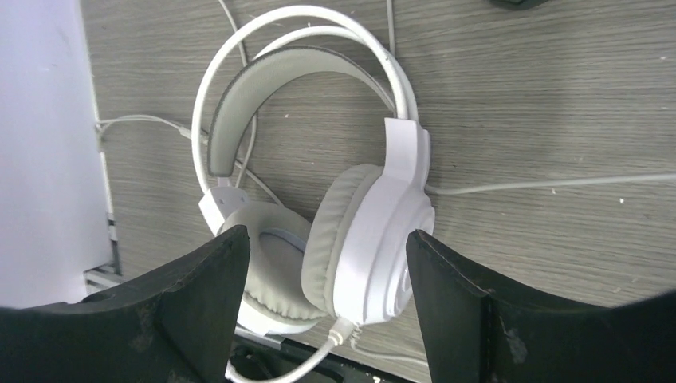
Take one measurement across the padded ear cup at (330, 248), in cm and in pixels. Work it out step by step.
Actual span ~ 8.4 cm
Opposite edges: (312, 303), (358, 165)
Span in the image = sqrt((358 - 312)**2 + (303 - 165)**2) = 145 px
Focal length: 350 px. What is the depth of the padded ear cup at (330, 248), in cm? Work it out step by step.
Distance = focal length * actual span / span in the image = 350 * 8.4 / 145 = 20.3 cm
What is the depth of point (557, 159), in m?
0.21
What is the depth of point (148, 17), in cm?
33.9
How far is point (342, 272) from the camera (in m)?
0.18
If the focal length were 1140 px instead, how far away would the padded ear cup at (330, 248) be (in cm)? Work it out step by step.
Distance = focal length * actual span / span in the image = 1140 * 8.4 / 145 = 66.0 cm
